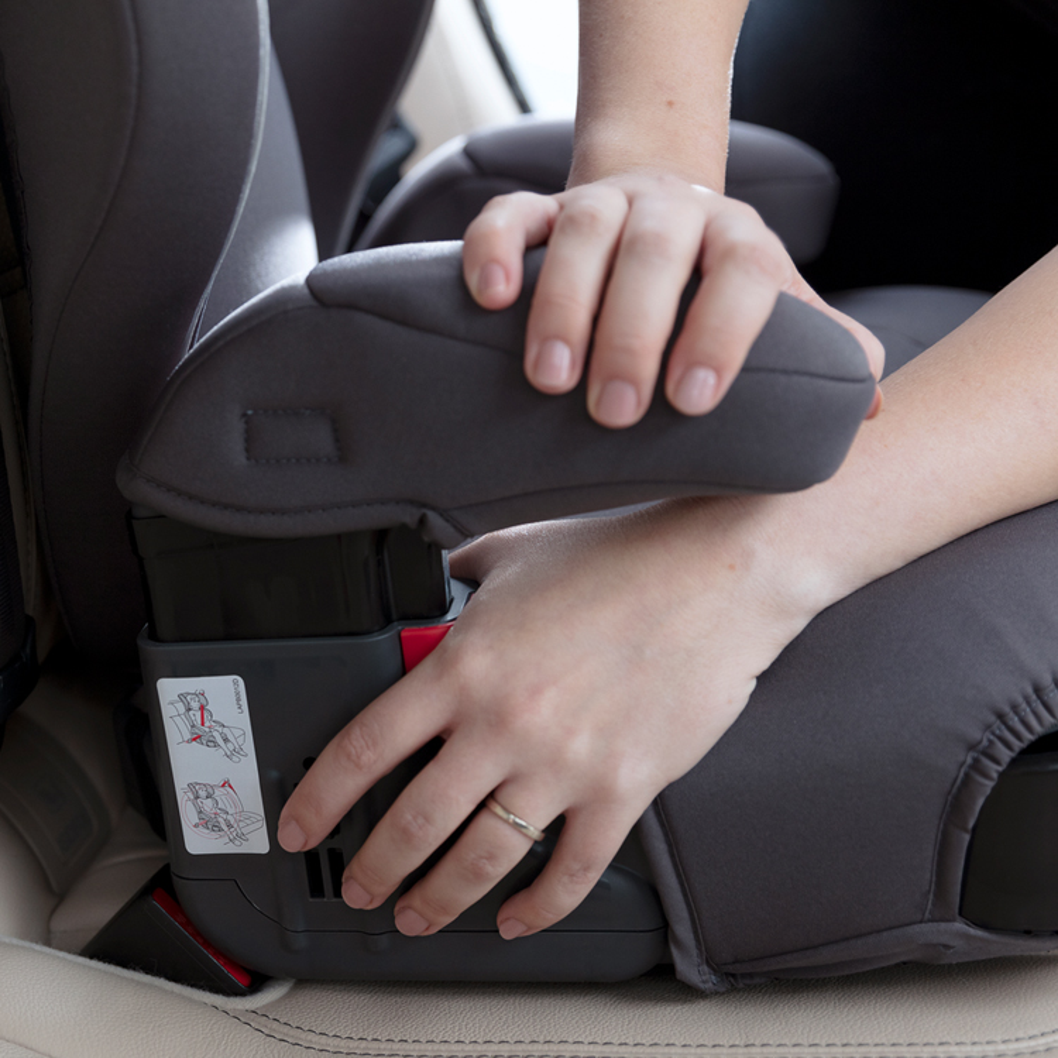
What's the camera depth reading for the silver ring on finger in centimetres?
41.3 cm

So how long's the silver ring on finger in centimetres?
2.0 cm

